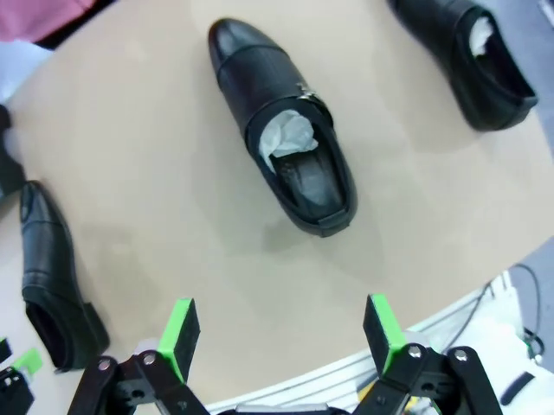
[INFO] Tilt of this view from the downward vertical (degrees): 5
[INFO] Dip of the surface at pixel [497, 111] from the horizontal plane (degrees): 78
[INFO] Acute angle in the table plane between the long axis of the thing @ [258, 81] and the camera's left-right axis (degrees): 61
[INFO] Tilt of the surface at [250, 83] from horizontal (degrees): 31
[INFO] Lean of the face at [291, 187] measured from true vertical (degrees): 22
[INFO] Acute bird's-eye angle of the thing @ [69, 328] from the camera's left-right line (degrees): 68
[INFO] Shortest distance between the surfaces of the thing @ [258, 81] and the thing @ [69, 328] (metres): 0.277
